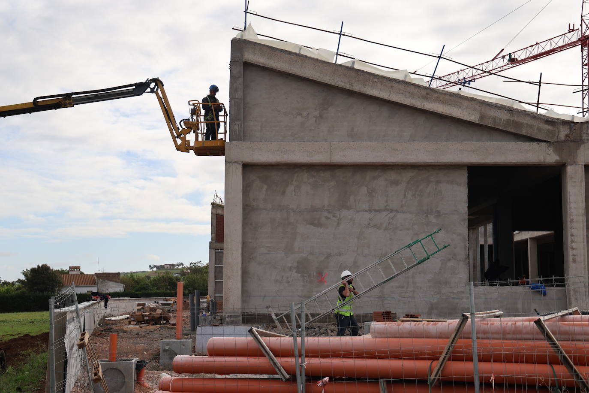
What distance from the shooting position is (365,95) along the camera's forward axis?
679 inches

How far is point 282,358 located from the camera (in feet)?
25.8

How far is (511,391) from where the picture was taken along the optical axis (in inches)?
284

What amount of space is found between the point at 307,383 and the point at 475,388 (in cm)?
219

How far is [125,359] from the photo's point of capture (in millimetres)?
11484

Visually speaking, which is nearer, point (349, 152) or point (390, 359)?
point (390, 359)

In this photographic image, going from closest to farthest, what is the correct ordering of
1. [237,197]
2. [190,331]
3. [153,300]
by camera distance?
[237,197] < [190,331] < [153,300]

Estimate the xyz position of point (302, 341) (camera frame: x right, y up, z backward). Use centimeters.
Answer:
(10, -192, -755)

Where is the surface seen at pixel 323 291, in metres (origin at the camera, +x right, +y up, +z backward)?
(0.80, -2.57, -15.45)

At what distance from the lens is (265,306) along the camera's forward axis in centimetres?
1655

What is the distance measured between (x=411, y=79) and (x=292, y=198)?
16.8 feet

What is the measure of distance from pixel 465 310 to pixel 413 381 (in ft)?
33.4

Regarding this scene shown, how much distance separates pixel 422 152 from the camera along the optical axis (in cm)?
1691

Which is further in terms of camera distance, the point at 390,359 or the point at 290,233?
the point at 290,233

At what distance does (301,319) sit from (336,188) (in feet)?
32.4

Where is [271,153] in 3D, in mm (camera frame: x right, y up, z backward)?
(-669, 1268, -16938)

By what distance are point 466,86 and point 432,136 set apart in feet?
6.33

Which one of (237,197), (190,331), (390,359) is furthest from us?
(190,331)

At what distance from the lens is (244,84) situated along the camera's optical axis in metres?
17.5

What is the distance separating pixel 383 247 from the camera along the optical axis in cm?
1694

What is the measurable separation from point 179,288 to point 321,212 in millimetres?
4894

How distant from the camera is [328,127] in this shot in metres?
17.2
